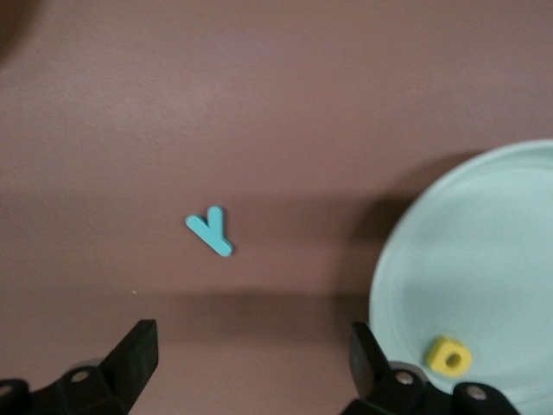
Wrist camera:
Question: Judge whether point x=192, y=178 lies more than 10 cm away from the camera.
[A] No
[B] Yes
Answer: B

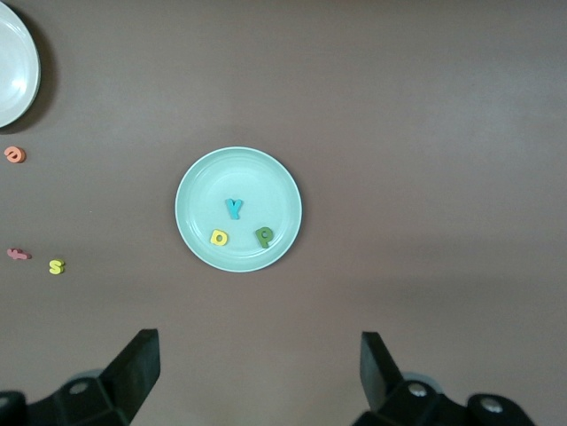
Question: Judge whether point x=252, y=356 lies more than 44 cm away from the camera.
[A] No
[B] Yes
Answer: B

